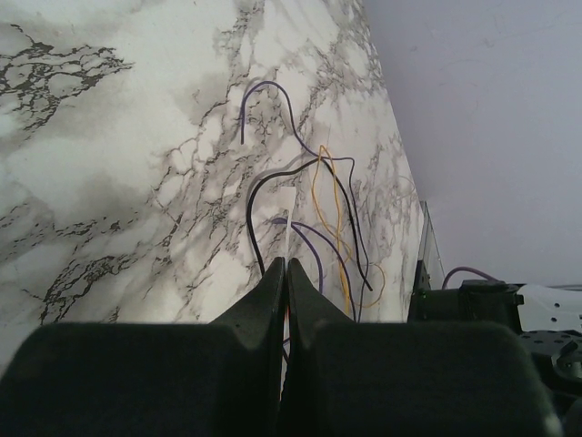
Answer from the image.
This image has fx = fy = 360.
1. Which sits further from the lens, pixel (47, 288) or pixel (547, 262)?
pixel (547, 262)
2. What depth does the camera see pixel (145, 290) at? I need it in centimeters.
15.2
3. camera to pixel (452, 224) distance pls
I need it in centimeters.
81.0
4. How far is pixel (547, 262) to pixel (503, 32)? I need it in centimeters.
48.5
